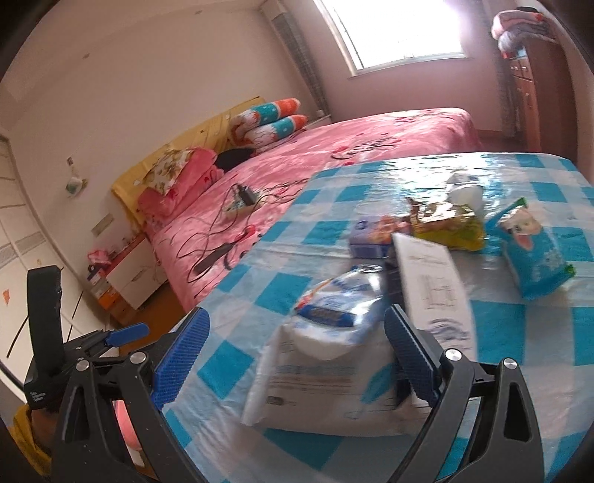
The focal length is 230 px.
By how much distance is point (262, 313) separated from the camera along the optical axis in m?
0.248

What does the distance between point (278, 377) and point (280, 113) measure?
2245mm

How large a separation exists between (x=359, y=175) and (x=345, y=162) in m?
0.392

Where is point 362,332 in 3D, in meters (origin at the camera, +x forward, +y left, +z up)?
(0.132, -0.039, -0.053)

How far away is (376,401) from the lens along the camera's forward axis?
4.32 inches

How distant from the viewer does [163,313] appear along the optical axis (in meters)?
1.440

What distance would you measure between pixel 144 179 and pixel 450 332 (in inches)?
78.67

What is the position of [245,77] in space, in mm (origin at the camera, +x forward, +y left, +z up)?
(2116, 637, 1995)

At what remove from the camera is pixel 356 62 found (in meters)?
2.047

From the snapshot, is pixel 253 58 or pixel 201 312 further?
pixel 253 58

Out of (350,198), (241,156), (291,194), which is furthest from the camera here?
(241,156)

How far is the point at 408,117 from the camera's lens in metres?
1.125

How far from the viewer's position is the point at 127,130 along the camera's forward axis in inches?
58.43

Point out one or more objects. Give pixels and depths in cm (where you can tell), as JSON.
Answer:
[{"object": "flat box", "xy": [431, 282], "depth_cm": 13.5}, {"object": "small blue carton", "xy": [372, 237], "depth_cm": 23.2}, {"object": "blue snack bag", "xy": [535, 256]}, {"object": "crumpled blue-white wrapper", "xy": [341, 313], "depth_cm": 14.8}, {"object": "white plastic bag", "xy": [323, 379], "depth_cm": 13.5}, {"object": "white nightstand", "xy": [130, 278], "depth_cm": 149.1}]

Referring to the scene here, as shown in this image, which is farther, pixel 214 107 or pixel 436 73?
pixel 214 107

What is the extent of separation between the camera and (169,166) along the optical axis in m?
1.415

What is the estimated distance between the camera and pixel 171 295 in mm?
1585

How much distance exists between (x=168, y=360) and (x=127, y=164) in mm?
2294
